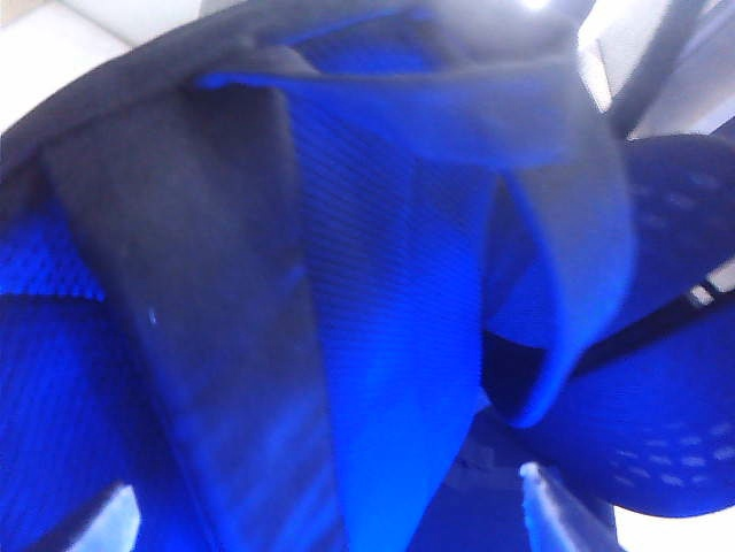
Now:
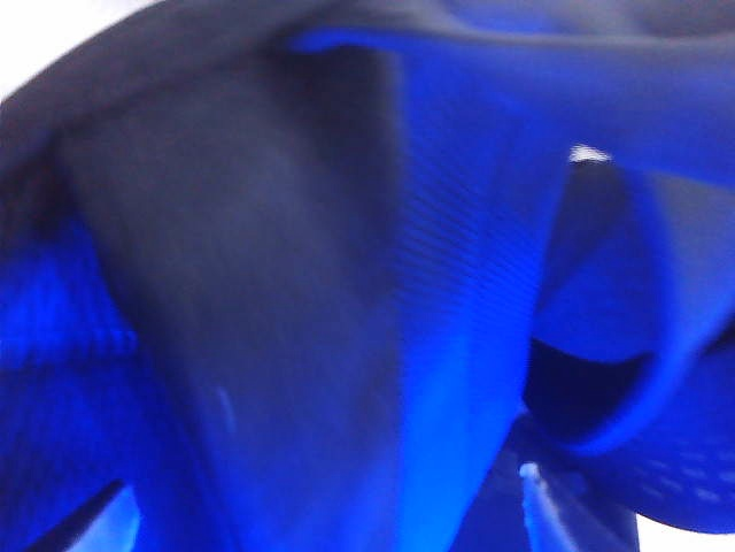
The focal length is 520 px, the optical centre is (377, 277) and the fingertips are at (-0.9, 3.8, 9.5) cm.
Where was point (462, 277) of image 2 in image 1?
[393, 267]
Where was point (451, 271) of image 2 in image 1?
[380, 261]
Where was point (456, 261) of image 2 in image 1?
[384, 252]
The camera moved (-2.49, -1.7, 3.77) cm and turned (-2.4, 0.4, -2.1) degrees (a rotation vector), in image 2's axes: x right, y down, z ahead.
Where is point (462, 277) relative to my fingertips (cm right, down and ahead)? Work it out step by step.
In image 1: (393, 267)
Lens distortion: small
Corrected for the turn = (393, 267) rotated by (2.4, -0.4, 2.1) degrees = (390, 246)
Disparity in x = 390 - 462 = -72 px
Pixels from centre = 390 - 377 = 13 px
Depth = (focal length * move right - pixels from centre * move ahead) / disparity = (520 * (-2.49) - 13 * 3.77) / (-72) = (-1294.8 - 49.01) / (-72) = -1343.81 / (-72) = 18.7 cm
Right of the camera = (x - centre x) * depth / focal length = (462 - 377) * 18.7 / 520 = 3.1 cm
Down from the camera = (y - centre y) * depth / focal length = (277 - 277) * 18.7 / 520 = 0.0 cm
From the fingertips = (right, down, depth) - fingertips = (3.1, 0.0, 18.7) - (-0.9, 3.8, 9.5) = (4.0, -3.8, 9.2) cm
Would the fingertips close on that exact spot? no
